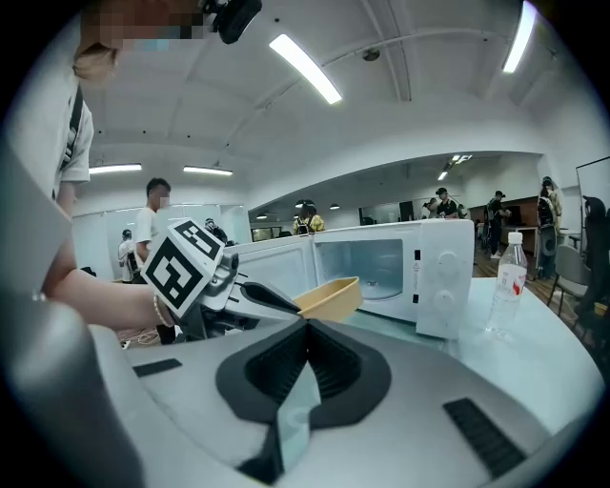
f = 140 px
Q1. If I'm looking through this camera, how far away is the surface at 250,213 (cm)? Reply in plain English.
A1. The distance between the lens and the surface at 250,213 is 491.5 centimeters.

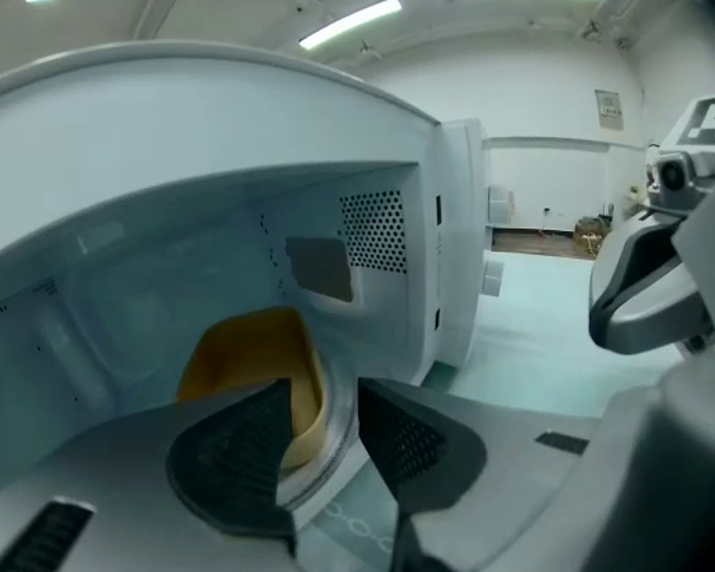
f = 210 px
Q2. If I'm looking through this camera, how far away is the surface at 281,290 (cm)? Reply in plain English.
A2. The distance between the lens and the surface at 281,290 is 31.7 centimeters.

